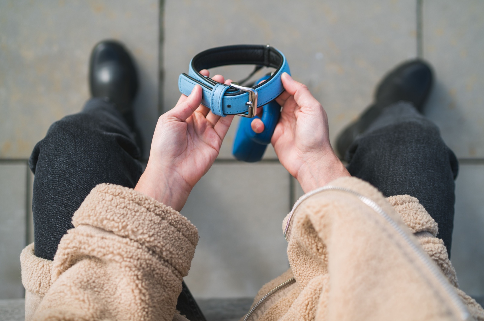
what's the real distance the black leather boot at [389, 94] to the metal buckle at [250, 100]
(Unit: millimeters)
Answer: 404 millimeters
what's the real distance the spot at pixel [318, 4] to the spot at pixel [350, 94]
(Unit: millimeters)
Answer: 192 millimeters
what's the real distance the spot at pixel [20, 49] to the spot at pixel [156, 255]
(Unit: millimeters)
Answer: 596 millimeters
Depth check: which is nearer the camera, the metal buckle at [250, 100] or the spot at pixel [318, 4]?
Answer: the metal buckle at [250, 100]
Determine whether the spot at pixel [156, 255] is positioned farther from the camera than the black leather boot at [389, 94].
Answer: no
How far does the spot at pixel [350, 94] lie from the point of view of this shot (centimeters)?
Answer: 71.8 centimeters
